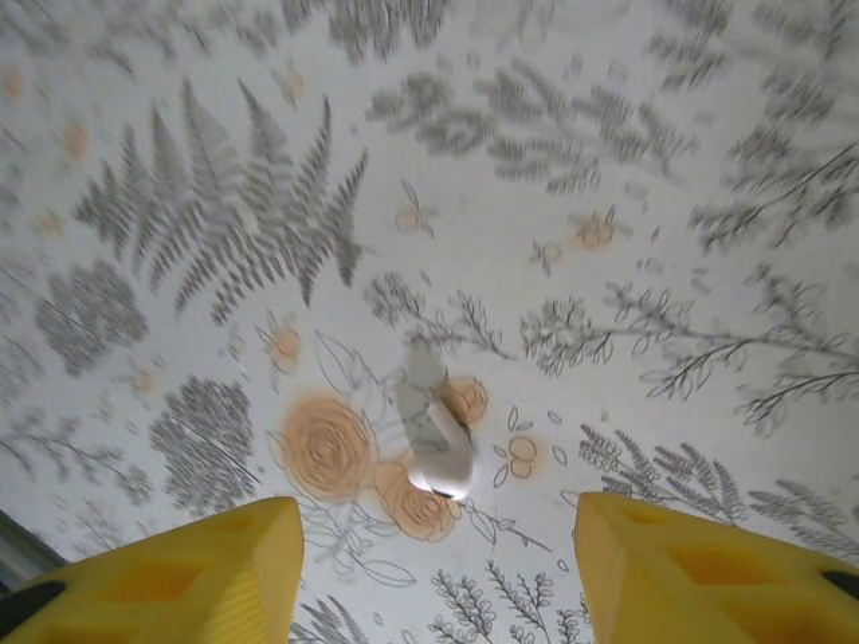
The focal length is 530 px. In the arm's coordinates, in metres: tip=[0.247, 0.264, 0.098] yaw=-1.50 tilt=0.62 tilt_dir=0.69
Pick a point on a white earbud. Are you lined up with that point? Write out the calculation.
White earbud: pixel (443, 472)
Going straight down, the gripper lands at: (533, 442)
Offset right in the picture ≈ -0.027 m
Offset up in the picture ≈ -0.009 m
Picture right, in the arm's axes = (cos(yaw), sin(yaw)) = (cos(-1.50), sin(-1.50)) = (0.071, -0.997)
Picture up, in the arm's axes = (-sin(yaw), cos(yaw)) = (0.997, 0.071)
Move = offset right * picture right + offset up * picture up = -0.027 * (0.071, -0.997) + (-0.009) * (0.997, 0.071) = (-0.011, 0.026) m
Target = tip + move = (0.247, 0.264) + (-0.011, 0.026) = (0.236, 0.290) m
Distance to move = sqrt((-0.011)^2 + 0.026^2) = 0.028 m
Lined up (within 0.02 m)? 0.028 >= 0.02, so no
